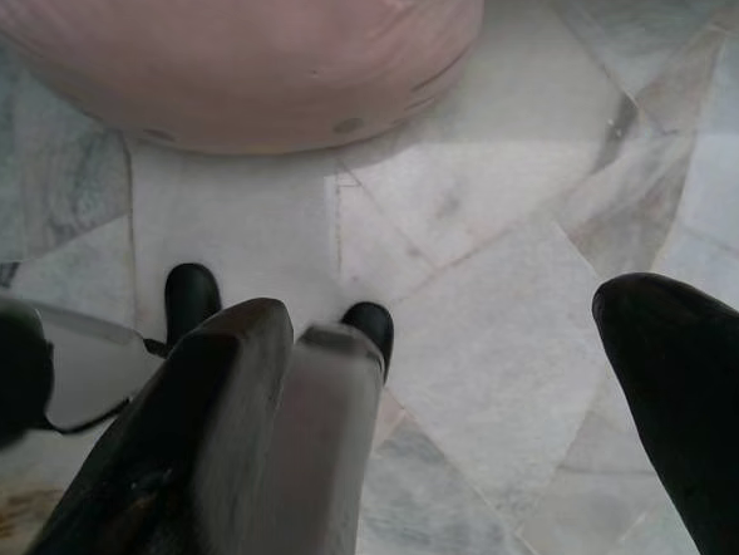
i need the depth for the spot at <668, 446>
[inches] 3.2
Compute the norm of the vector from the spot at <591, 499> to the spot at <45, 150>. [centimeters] 81.9
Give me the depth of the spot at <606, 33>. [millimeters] 616
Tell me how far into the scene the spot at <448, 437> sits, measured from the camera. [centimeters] 64.3
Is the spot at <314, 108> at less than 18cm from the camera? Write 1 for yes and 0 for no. 0
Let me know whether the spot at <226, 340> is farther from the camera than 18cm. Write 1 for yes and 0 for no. 0
